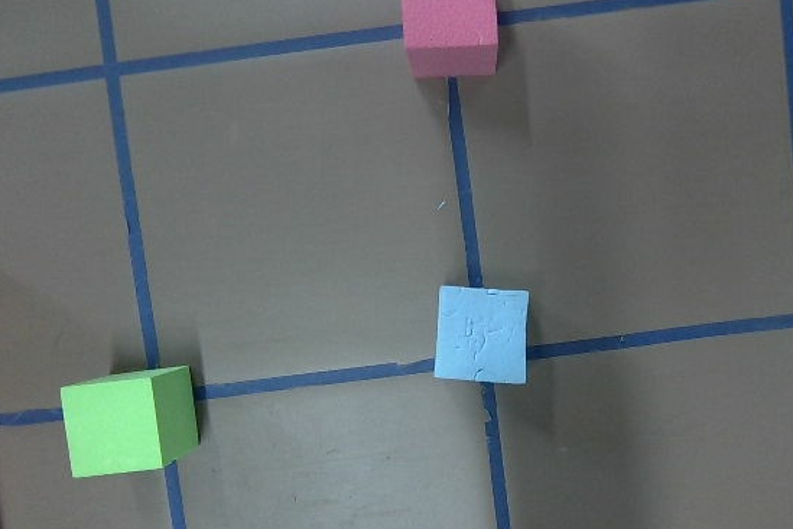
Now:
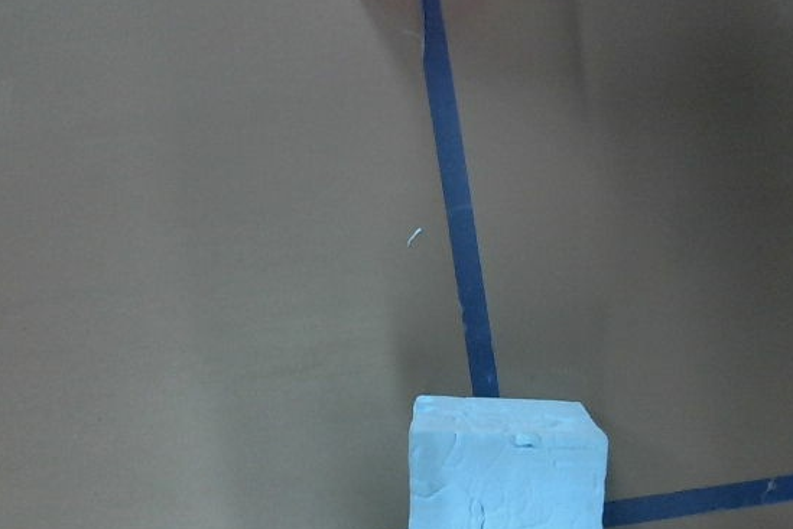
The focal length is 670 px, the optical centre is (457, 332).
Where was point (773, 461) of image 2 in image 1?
[623, 325]
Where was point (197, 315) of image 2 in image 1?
[329, 243]
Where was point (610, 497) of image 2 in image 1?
[539, 343]
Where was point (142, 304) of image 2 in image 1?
[301, 236]
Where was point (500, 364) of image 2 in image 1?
[484, 274]
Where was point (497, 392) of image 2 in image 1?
[482, 286]
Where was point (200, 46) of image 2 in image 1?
[336, 107]
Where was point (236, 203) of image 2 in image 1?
[351, 186]
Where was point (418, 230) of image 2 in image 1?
[443, 202]
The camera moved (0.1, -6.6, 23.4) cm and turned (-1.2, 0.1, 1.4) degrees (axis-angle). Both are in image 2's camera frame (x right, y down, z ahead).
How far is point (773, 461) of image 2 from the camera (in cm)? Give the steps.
Same point in image 1: (623, 325)
Lens distortion: small
With the camera's turn undone = (623, 325) rotated by (1.2, -0.1, -1.4) degrees = (621, 307)
Shift in y = 307 - 461 = -154 px
Pixels from centre = 307 - 332 = -25 px
Depth = (focal length * move down - pixels from centre * move ahead) / shift = (670 * (-6.6) - (-25) * 23.4) / (-154) = (-4422 - (-585)) / (-154) = -3837 / (-154) = 24.9 cm
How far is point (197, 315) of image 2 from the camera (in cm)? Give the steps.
Same point in image 1: (329, 243)
Lens distortion: small
With the camera's turn undone = (329, 243) rotated by (1.2, -0.1, -1.4) degrees = (325, 232)
Shift in x = 325 - 197 = 128 px
Pixels from centre = 325 - 457 = -132 px
Depth = (focal length * move right - pixels from centre * move ahead) / shift = (670 * 0.1 - (-132) * 23.4) / 128 = (67 - (-3088.8)) / 128 = 3155.8 / 128 = 24.7 cm
